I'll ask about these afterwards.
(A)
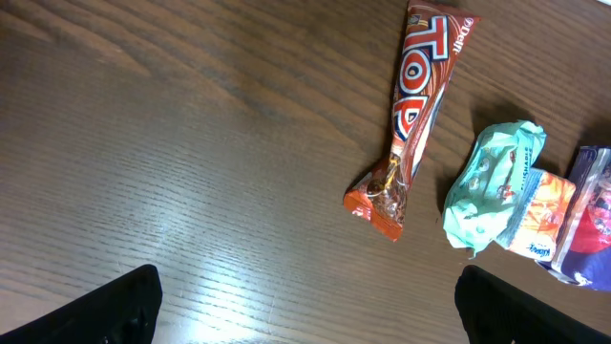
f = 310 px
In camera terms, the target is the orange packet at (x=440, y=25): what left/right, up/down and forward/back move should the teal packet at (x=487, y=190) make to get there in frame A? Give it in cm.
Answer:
left: 4.8, up: 11.7 and back: 2.7
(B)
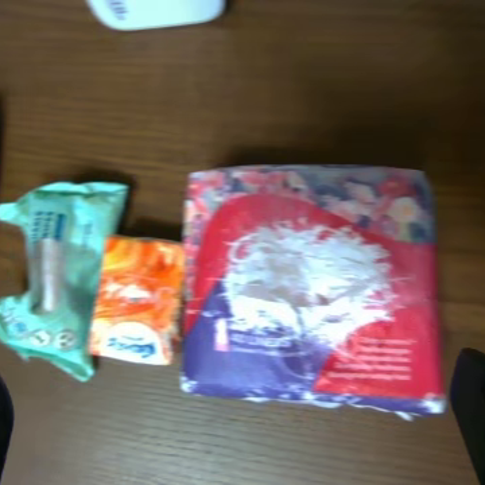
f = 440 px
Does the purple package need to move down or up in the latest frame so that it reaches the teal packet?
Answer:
up
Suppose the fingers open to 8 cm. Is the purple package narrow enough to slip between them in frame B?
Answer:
No.
